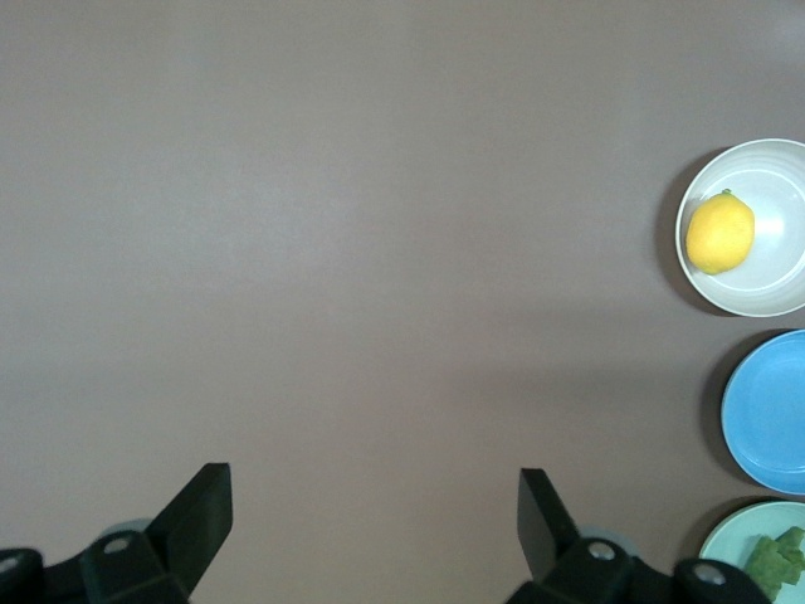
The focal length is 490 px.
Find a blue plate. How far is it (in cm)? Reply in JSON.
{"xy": [764, 395], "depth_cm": 57.5}
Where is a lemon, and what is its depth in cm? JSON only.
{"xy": [720, 238], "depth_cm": 50.4}
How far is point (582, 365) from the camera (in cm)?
58.6
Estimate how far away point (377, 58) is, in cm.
55.8
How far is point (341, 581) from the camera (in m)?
0.615
